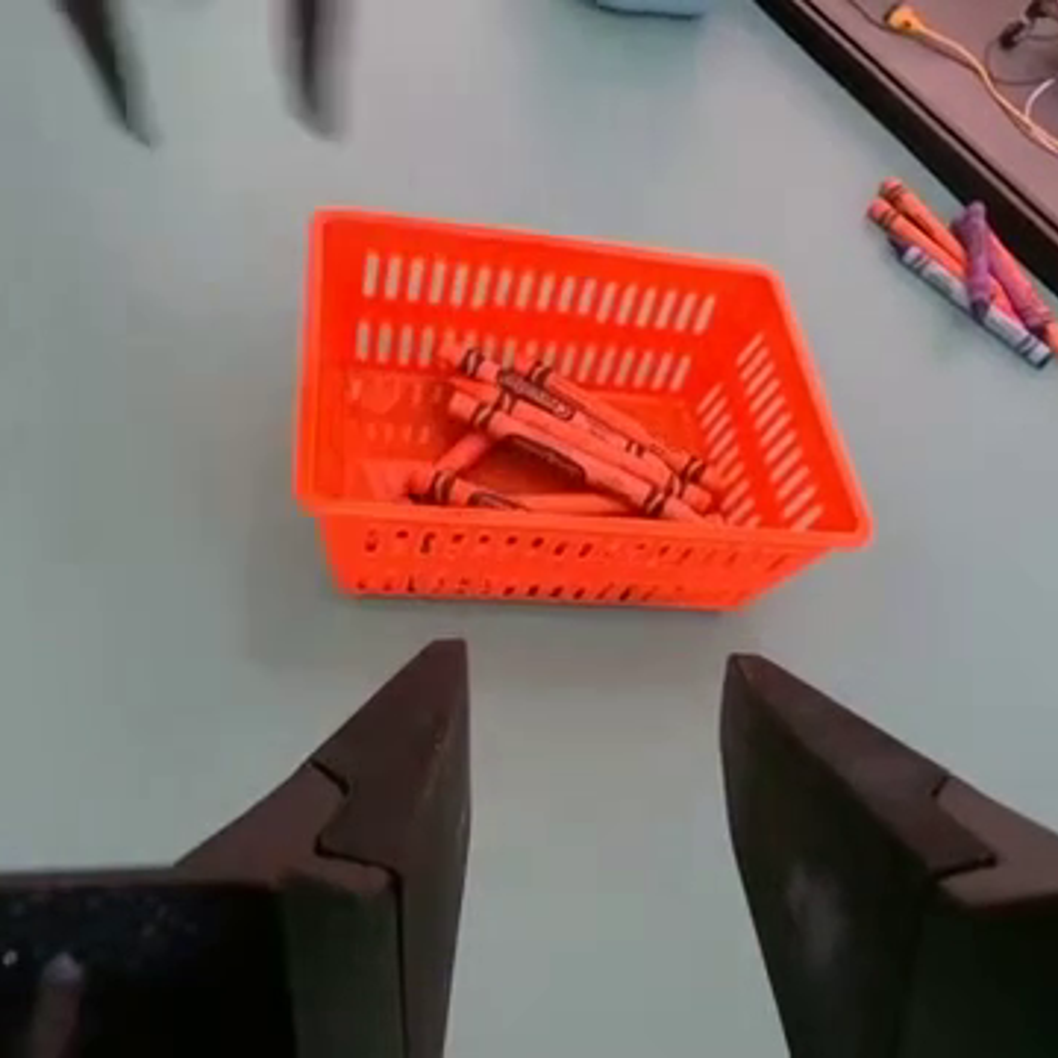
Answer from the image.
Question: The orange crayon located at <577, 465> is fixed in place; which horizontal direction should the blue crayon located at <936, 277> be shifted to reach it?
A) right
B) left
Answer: B

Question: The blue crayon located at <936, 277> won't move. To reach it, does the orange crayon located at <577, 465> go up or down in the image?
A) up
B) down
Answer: A

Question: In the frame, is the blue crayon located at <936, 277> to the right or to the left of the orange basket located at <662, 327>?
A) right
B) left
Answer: A

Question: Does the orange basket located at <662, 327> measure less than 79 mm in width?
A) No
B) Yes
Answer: A

